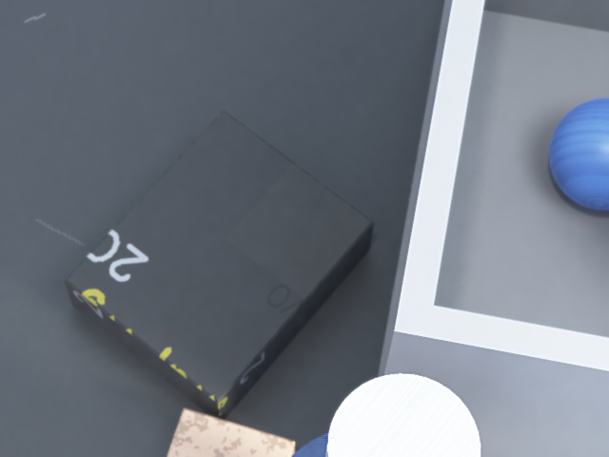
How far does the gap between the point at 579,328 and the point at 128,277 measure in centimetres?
15.9

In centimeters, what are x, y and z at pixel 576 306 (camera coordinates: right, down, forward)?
(9.6, 2.8, 56.8)

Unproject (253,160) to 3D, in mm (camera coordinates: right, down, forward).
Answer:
(-18, -24, 560)

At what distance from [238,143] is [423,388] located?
0.256m

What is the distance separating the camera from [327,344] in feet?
1.851

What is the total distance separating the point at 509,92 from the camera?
0.600 metres

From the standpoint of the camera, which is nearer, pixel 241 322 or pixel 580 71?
pixel 241 322

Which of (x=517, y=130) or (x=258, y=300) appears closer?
(x=258, y=300)

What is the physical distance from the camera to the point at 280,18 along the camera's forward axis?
0.613 meters

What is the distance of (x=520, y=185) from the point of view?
586 mm

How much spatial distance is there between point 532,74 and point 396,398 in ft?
1.008

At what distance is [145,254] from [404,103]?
0.396 feet

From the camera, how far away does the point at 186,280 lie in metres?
0.543

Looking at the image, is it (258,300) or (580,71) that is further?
(580,71)

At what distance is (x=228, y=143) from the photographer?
0.562m

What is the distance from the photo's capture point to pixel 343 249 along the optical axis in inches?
21.58

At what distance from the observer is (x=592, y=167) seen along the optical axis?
552mm

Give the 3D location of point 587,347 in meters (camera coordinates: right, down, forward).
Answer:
(0.068, 0.029, 0.387)

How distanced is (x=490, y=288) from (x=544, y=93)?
82 millimetres

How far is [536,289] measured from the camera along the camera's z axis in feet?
1.871

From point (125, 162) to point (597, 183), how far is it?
0.561 feet
